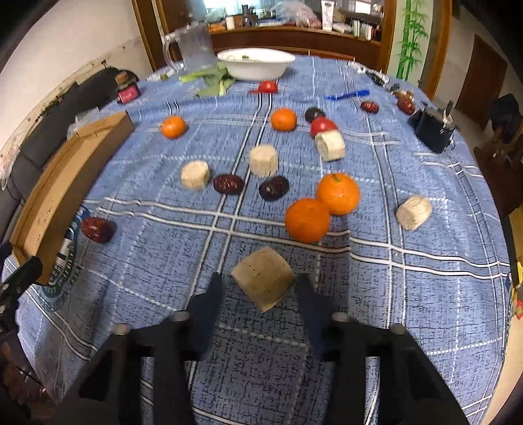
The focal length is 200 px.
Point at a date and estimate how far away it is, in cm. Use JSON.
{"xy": [224, 183], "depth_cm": 17.0}
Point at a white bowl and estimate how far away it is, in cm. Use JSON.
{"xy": [265, 64], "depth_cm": 26.3}
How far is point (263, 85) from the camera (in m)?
0.264
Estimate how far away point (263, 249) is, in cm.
12.1
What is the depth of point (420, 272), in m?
0.124
